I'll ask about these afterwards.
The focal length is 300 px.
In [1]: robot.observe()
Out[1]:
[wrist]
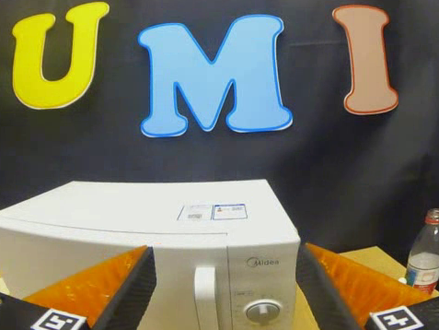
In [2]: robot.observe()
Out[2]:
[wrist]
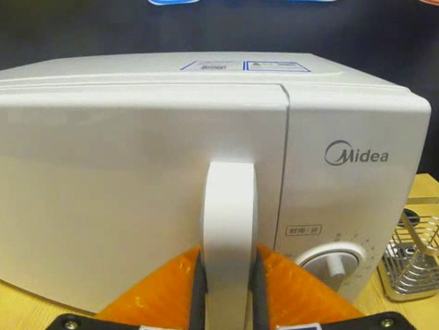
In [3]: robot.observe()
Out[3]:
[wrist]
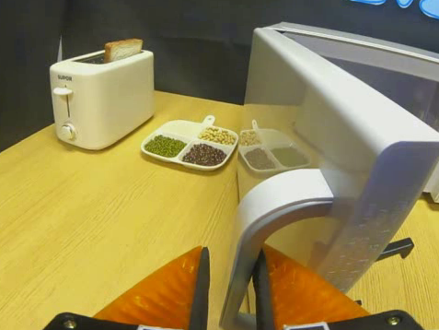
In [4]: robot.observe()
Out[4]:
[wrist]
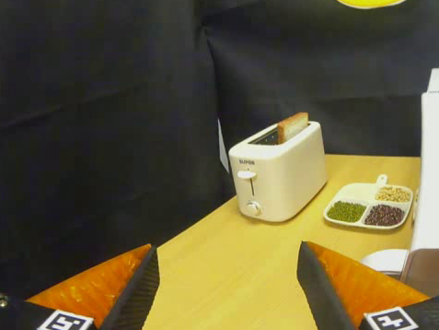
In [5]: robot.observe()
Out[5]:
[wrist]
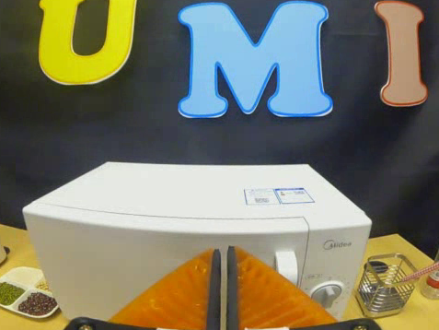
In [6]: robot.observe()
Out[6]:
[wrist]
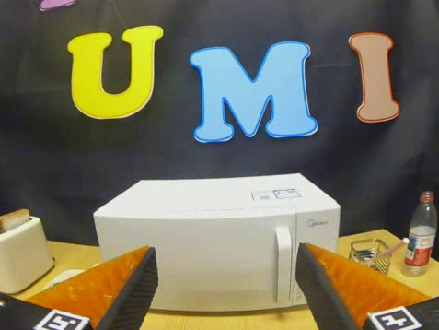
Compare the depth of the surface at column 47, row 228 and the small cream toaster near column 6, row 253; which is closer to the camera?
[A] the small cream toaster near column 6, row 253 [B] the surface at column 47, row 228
[A] the small cream toaster near column 6, row 253

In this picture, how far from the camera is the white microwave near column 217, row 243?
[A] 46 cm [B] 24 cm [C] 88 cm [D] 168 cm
[A] 46 cm

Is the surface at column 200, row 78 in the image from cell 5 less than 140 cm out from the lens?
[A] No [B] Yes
[B] Yes

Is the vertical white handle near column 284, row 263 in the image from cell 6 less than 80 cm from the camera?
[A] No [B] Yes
[B] Yes

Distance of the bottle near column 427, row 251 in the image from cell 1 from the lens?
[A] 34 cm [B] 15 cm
[A] 34 cm

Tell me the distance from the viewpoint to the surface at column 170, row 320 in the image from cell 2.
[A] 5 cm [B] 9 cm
[B] 9 cm

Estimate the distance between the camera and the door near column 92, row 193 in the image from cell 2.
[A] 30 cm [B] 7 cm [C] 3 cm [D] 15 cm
[D] 15 cm

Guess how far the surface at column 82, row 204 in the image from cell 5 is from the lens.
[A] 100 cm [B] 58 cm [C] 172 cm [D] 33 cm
[D] 33 cm

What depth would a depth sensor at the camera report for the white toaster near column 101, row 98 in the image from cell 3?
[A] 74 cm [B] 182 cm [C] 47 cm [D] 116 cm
[C] 47 cm

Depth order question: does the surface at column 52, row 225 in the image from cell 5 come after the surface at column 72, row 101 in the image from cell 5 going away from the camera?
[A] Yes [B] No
[B] No

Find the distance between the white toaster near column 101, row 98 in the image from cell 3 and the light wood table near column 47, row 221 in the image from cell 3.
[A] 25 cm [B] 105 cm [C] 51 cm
[A] 25 cm

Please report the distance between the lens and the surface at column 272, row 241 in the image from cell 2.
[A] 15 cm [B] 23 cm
[A] 15 cm

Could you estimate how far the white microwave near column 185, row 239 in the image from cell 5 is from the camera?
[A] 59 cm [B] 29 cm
[B] 29 cm

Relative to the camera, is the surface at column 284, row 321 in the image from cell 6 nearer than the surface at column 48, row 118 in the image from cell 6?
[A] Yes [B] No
[A] Yes

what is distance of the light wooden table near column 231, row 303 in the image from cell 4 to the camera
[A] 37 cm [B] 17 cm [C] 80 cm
[A] 37 cm

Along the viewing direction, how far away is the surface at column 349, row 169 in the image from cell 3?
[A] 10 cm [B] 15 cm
[A] 10 cm

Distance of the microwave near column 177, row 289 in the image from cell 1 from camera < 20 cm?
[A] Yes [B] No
[B] No

